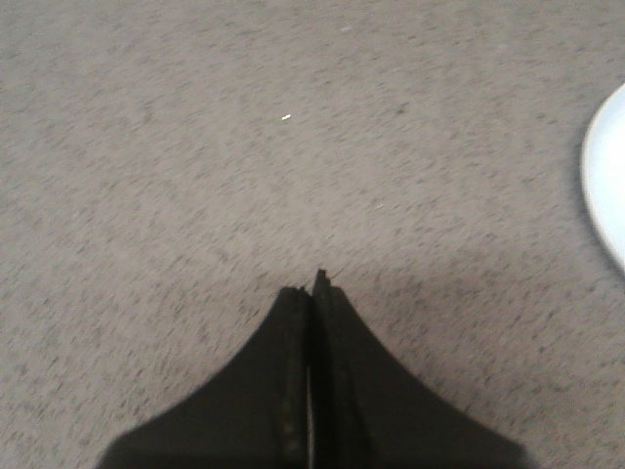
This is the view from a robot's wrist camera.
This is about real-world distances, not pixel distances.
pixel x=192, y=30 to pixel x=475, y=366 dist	315 millimetres
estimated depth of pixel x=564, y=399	249 millimetres
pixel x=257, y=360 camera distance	83 millimetres
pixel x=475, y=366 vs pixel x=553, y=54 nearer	pixel x=475, y=366
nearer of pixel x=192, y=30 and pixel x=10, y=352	pixel x=10, y=352
